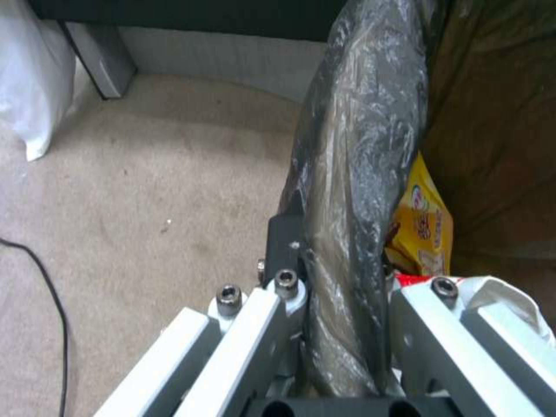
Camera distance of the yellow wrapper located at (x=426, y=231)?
10.0 inches
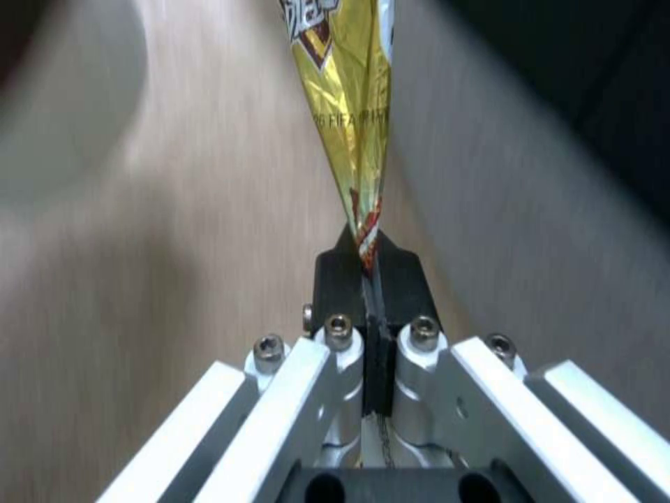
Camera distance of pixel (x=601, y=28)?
8.9 inches
